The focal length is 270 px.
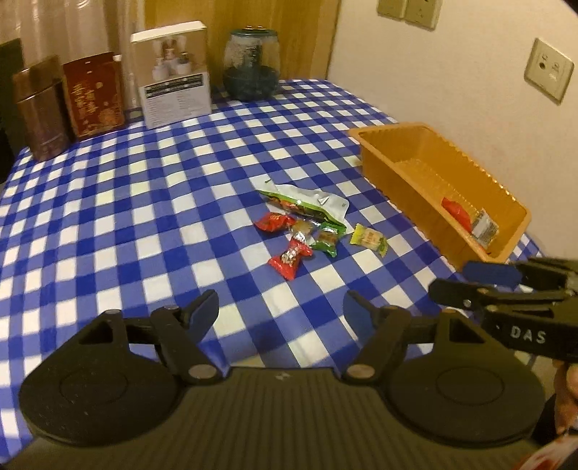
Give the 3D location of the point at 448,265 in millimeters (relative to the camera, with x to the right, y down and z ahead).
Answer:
(209, 46, 290)

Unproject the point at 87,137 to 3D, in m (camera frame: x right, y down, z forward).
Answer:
(-0.385, -0.180, 0.409)

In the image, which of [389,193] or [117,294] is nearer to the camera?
[117,294]

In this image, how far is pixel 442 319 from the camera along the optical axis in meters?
0.080

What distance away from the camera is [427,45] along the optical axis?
40.5 centimetres

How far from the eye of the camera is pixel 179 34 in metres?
0.343

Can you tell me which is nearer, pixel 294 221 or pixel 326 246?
pixel 326 246

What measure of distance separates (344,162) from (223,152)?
191 millimetres

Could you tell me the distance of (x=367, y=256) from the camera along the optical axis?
0.291 metres

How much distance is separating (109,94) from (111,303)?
388 millimetres

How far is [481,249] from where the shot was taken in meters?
0.226

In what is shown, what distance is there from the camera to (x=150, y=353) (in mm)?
197

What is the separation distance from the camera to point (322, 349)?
0.714ft

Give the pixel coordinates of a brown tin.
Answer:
[39,108]

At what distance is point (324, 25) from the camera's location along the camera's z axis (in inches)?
22.71

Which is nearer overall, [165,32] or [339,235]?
[339,235]

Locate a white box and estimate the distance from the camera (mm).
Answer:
(173, 86), 410 mm

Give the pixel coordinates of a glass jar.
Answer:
(251, 67)

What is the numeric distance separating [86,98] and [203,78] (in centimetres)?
23.0

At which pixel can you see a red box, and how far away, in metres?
(93, 94), 0.359 metres

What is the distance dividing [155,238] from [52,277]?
0.466ft

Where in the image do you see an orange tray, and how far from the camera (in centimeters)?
(404, 145), 42.0 centimeters
